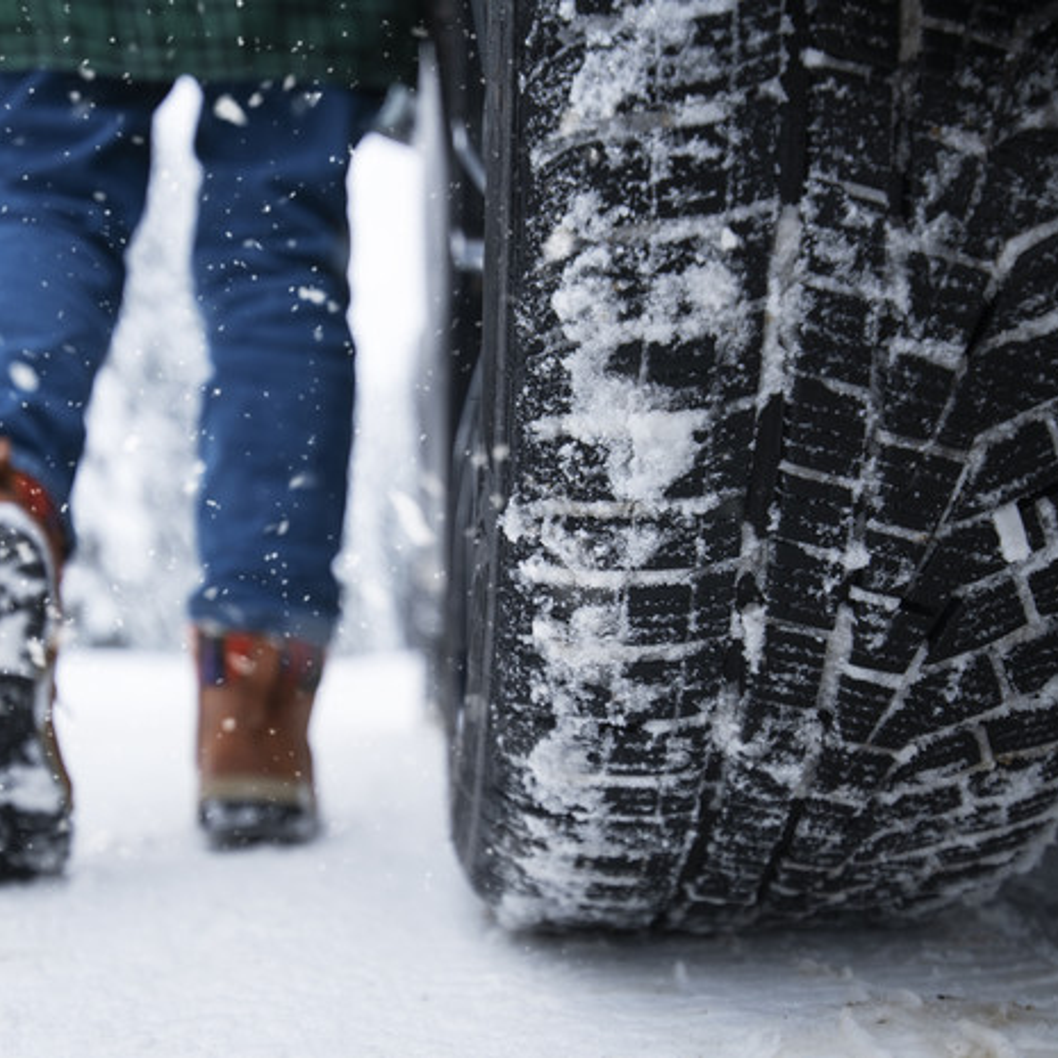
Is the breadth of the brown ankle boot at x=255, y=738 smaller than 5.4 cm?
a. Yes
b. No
b

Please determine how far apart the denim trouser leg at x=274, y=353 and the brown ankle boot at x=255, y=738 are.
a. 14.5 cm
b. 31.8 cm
b

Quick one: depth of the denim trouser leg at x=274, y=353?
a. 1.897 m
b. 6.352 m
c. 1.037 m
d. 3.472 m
c

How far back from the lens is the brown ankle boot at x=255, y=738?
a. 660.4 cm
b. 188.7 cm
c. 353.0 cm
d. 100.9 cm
d

